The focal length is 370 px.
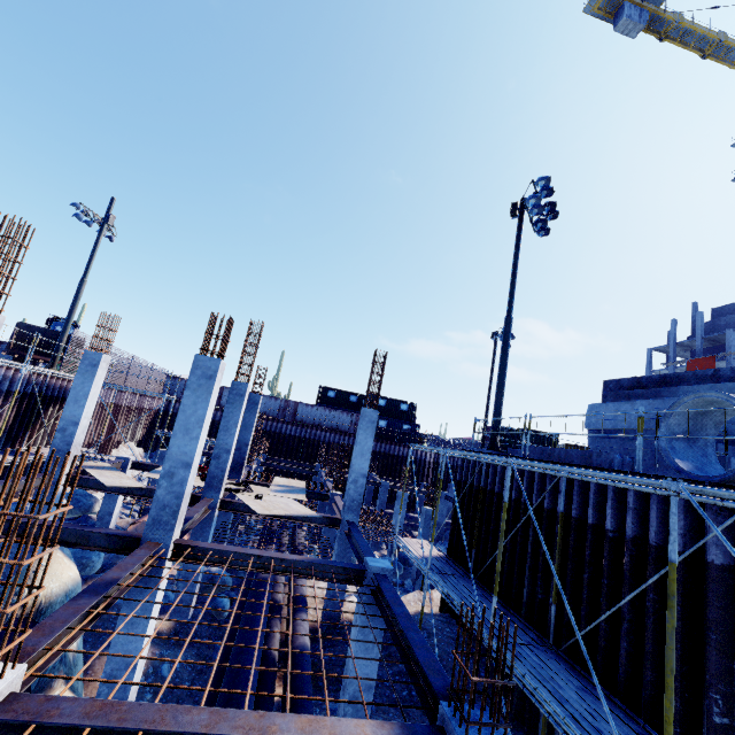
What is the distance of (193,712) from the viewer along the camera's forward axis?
367 cm

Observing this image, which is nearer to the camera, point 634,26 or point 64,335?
point 64,335

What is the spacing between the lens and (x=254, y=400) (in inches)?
720

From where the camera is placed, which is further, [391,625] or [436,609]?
[436,609]

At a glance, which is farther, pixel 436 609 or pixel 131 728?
pixel 436 609

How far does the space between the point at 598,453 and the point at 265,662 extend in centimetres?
1010

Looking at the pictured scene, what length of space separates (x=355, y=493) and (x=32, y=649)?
10210mm

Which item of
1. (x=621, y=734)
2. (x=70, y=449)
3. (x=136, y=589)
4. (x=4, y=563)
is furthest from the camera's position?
(x=70, y=449)

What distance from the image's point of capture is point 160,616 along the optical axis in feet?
41.3

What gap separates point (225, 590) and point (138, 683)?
43.1 feet

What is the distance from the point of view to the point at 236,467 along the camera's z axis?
57.9 feet

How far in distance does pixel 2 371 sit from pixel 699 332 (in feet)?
250

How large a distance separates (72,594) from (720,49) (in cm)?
6780

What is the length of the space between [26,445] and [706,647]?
84.5 ft

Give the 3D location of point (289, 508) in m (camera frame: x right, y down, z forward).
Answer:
(-2.85, 5.17, 13.50)

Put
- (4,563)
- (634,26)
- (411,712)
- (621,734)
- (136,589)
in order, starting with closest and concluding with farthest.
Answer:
(4,563)
(621,734)
(136,589)
(411,712)
(634,26)

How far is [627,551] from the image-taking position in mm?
7188

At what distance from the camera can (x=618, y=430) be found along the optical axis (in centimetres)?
1212

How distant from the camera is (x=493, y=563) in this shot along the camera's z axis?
11.5 m

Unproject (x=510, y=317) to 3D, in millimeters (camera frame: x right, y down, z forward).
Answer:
(5994, -2094, 15406)

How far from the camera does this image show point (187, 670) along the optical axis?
11000 millimetres

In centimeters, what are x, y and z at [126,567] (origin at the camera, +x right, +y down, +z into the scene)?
(-422, 352, 645)

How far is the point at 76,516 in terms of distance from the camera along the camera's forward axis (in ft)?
58.4
